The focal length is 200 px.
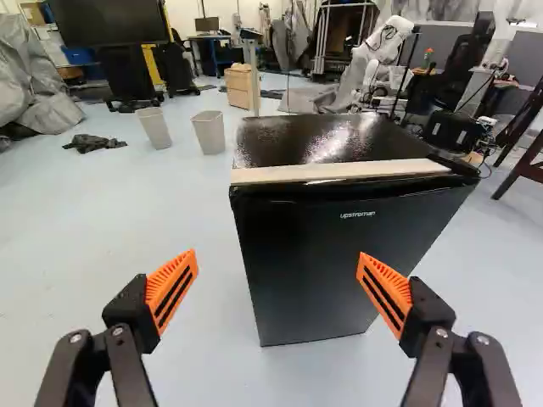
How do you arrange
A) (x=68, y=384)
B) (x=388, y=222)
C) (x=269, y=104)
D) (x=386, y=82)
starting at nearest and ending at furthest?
1. (x=68, y=384)
2. (x=388, y=222)
3. (x=386, y=82)
4. (x=269, y=104)

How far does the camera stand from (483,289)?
3.432ft

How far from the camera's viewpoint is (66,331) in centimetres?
89.5

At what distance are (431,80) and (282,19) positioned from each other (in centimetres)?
636.1

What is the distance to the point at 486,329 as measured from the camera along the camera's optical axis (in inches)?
35.34

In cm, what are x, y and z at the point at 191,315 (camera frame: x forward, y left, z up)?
(95.8, 42.1, -49.6)

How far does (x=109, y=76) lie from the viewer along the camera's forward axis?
3319 millimetres

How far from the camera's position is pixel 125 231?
1.378 meters

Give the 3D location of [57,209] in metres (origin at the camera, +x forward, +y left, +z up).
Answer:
(1.573, 1.779, 0.021)

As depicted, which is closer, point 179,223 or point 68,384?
point 68,384

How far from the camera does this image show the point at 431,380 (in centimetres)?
8.2

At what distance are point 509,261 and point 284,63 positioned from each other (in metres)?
7.831

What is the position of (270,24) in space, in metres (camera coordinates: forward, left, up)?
(6.451, 0.317, 6.070)

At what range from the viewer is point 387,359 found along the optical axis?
821mm

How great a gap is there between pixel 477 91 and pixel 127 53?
176.44 inches

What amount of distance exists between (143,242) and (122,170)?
1174mm

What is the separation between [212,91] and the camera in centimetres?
476.9

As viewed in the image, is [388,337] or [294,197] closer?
[294,197]

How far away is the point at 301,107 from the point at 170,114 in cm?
222.4

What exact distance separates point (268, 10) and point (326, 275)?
872.9cm

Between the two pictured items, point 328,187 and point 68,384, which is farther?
point 328,187

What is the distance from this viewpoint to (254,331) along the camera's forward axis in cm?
90.5

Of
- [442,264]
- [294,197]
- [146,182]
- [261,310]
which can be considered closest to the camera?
[294,197]
